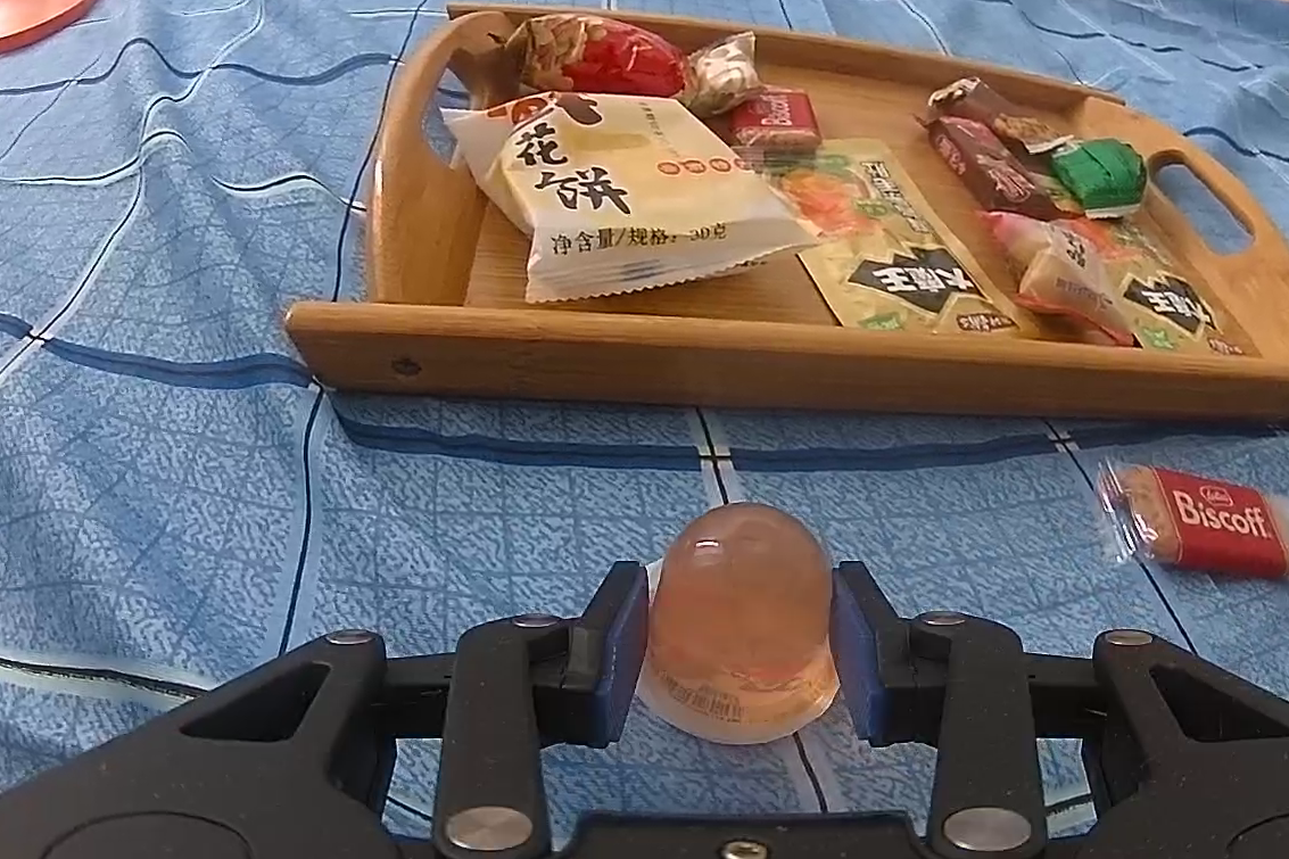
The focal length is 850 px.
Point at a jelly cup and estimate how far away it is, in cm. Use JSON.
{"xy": [738, 622], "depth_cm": 13.8}
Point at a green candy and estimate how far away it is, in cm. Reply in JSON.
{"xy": [1096, 175], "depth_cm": 35.0}
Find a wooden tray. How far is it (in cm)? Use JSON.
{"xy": [816, 370], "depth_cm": 22.5}
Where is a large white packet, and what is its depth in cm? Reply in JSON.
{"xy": [625, 193], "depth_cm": 24.4}
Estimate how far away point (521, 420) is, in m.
0.215
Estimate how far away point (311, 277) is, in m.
0.235
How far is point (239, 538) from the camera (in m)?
0.167
